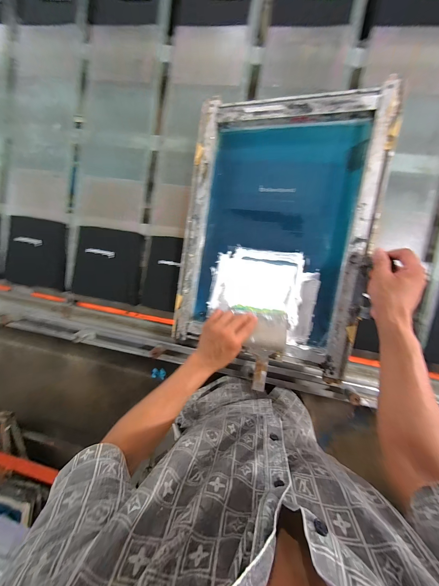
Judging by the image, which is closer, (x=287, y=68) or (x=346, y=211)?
(x=346, y=211)

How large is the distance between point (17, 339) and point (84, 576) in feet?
7.193

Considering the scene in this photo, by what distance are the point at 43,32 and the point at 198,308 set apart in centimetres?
83.8

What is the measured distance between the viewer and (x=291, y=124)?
0.427m

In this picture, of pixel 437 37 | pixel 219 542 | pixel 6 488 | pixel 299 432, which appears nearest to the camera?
pixel 219 542

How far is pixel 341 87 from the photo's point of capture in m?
0.445

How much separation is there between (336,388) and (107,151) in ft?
2.691

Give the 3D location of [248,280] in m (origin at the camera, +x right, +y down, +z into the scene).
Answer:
(0.067, -0.030, 0.489)

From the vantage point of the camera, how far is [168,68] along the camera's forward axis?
20.14 inches

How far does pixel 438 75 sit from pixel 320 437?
4.805ft

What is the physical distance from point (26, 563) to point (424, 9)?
97.9 centimetres

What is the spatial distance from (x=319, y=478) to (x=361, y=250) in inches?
14.52

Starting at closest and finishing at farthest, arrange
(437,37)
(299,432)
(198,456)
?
1. (198,456)
2. (299,432)
3. (437,37)

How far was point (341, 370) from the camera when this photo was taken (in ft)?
1.347

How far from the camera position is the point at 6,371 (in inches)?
66.85

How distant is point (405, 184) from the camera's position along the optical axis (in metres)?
0.452

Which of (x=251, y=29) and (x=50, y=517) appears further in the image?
(x=251, y=29)

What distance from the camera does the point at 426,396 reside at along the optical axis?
0.287m

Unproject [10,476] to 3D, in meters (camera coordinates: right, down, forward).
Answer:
(-1.194, 1.046, 1.186)

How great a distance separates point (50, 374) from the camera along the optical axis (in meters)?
1.447

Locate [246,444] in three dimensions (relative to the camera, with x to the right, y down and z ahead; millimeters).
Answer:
(38, 213, 292)

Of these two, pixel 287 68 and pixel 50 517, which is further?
pixel 287 68

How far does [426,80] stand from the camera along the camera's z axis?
16.73 inches
